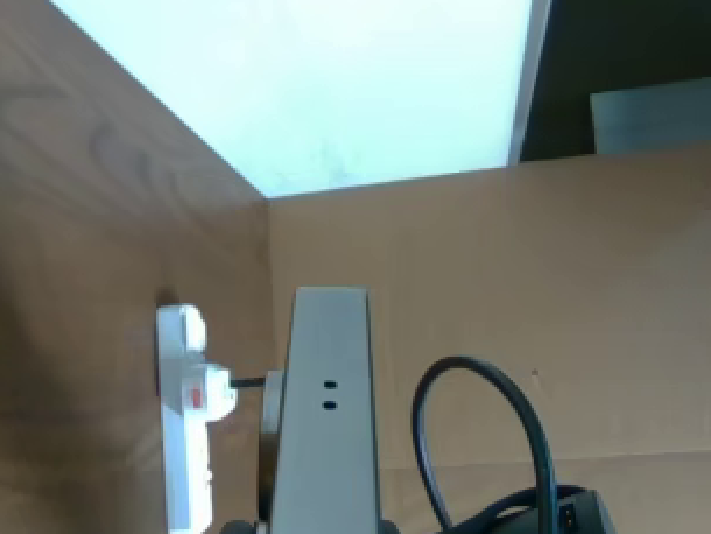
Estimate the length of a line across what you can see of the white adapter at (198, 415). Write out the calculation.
True size ≈ 20.4 cm
Edge pixels: (192, 307), (206, 528)
Apparent size = √((206 − 192)² + (528 − 307)²) = 221 px
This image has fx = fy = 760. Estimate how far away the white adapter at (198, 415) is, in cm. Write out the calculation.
Depth = focal length × true size ÷ apparent size = 760 × 20.4 ÷ 221 = 70.2 cm
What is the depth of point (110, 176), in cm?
62.8
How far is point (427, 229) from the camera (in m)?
1.086
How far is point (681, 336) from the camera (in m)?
0.980
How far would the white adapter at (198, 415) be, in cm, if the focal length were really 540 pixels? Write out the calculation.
Depth = focal length × true size ÷ apparent size = 540 × 20.4 ÷ 221 = 49.8 cm
